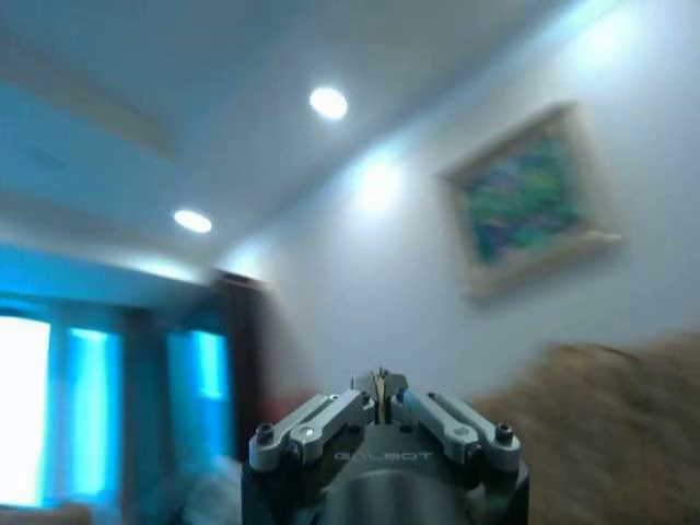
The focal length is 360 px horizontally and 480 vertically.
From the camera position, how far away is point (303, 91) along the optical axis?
7.592 feet

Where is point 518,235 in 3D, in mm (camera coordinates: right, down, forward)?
(974, -143, 2073)

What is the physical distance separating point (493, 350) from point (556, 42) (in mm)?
1418

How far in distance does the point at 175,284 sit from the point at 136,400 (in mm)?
1038

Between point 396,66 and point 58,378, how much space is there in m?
3.71

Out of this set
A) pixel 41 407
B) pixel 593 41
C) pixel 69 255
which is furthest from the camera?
pixel 41 407

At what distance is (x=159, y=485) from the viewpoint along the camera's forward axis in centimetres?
320.8

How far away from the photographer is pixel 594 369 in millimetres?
1574

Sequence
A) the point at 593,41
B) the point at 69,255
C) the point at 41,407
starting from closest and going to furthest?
the point at 593,41
the point at 69,255
the point at 41,407

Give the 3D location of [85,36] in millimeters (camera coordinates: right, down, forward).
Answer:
(-1385, -903, 1837)

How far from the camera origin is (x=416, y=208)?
248.7 cm

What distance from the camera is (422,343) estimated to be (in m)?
2.32

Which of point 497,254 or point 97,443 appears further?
point 97,443

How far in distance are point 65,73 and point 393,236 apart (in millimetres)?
2084

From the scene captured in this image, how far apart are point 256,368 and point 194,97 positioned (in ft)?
5.41

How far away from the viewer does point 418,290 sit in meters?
2.40

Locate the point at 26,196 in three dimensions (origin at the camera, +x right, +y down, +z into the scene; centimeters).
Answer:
(-231.0, -38.2, 250.8)

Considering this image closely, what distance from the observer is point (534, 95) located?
2.13 m

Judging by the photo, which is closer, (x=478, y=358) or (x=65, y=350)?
(x=478, y=358)

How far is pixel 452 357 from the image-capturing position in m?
2.21

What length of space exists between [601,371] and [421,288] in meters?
1.07

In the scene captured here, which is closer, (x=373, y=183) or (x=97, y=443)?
(x=373, y=183)

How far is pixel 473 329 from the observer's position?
2156 millimetres
